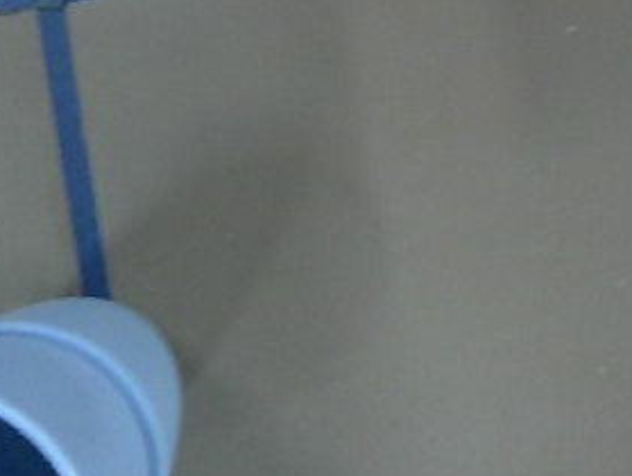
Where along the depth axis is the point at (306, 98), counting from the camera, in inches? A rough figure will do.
The depth is 14 inches.
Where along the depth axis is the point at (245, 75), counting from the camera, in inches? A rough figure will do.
The depth is 14 inches.
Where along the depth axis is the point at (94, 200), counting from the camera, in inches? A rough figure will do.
The depth is 14 inches.
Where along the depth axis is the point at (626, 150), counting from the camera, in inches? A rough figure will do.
The depth is 14 inches.
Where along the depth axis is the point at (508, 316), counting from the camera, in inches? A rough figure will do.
The depth is 15 inches.
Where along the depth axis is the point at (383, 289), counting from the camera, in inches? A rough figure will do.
The depth is 15 inches.
